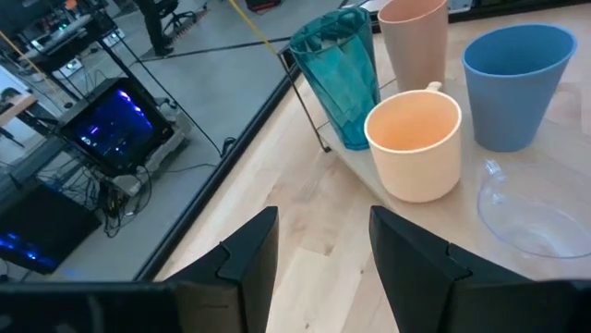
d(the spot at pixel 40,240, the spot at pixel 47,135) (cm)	78
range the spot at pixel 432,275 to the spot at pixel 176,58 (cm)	447
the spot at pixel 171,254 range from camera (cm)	47
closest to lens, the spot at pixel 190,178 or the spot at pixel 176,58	spot at pixel 190,178
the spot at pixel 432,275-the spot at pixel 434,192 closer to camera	spot at pixel 432,275
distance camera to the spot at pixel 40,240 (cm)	187
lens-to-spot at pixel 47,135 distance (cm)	216
